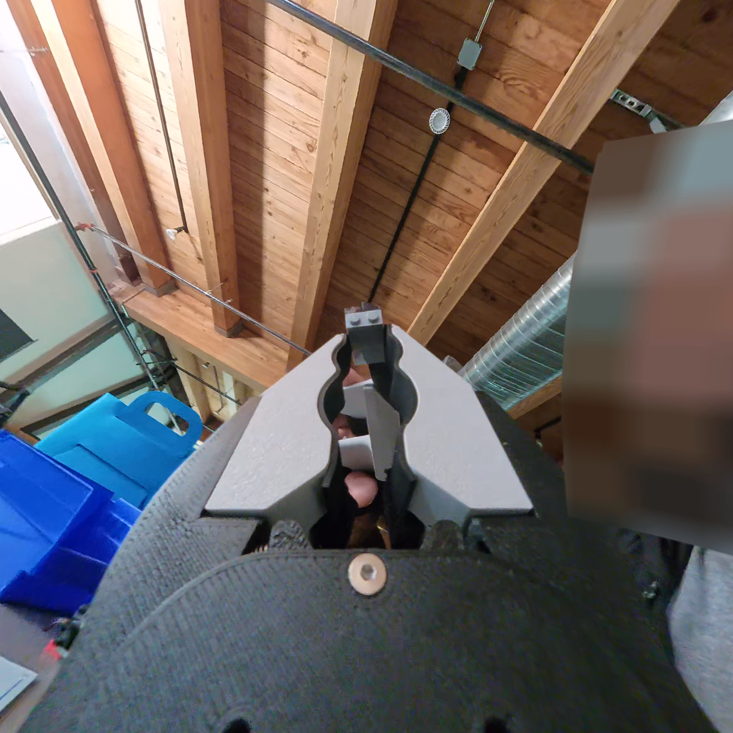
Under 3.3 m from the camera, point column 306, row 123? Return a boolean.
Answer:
true
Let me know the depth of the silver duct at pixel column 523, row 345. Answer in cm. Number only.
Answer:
177.8
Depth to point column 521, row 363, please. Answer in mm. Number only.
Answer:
1870
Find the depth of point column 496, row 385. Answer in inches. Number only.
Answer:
81.9
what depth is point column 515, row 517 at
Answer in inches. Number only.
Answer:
2.5
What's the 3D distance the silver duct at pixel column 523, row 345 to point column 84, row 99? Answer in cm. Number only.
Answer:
412.1
